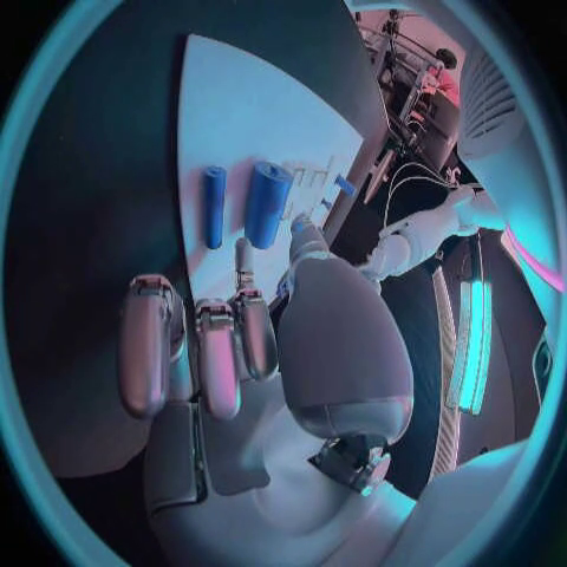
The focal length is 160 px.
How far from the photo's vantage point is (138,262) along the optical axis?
0.088 meters

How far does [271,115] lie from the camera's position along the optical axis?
0.332 feet

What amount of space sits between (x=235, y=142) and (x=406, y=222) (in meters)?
0.463

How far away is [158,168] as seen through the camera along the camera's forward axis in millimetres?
68

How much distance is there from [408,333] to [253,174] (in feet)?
5.887

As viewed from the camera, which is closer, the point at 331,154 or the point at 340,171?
the point at 331,154

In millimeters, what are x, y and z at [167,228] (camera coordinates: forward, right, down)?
(96, -81, -31)

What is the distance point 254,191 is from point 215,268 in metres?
0.079

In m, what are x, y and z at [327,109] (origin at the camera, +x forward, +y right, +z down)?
(0.142, 0.057, -0.166)

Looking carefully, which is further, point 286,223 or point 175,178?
point 286,223

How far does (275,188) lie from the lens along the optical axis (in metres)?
0.116

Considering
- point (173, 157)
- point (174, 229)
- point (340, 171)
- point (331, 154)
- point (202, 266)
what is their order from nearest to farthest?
point (173, 157), point (174, 229), point (202, 266), point (331, 154), point (340, 171)

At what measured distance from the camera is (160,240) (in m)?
0.095

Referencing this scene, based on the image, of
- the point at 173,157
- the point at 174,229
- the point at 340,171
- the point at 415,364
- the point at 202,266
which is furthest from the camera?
the point at 415,364

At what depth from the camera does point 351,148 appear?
263mm

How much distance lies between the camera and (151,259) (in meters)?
0.096

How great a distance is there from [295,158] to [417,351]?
182.6cm

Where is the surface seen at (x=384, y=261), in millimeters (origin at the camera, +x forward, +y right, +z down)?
(352, 265, -42)

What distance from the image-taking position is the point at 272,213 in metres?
0.131

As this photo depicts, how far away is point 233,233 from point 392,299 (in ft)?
5.805

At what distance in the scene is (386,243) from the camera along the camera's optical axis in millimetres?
354

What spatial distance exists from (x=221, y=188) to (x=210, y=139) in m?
0.028
